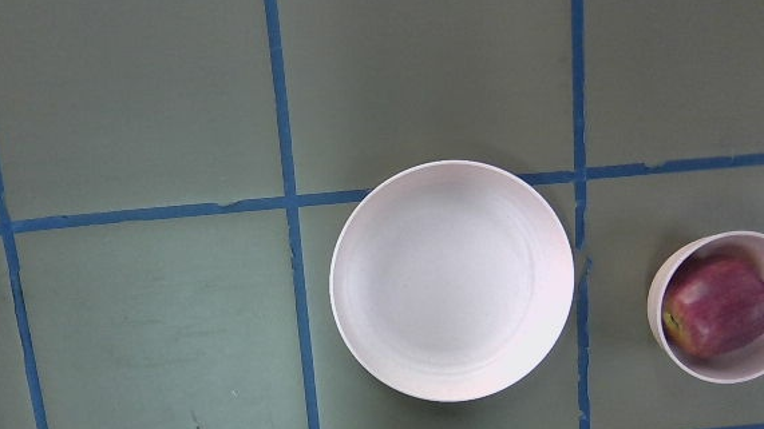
Query: Were the photo reflected across its vertical midline, where would the apple end up, left or right?
Result: Left.
Query: To centre the apple in a zoomed-in view, which direction should the image itself be dragged, right or left?
Result: Left.
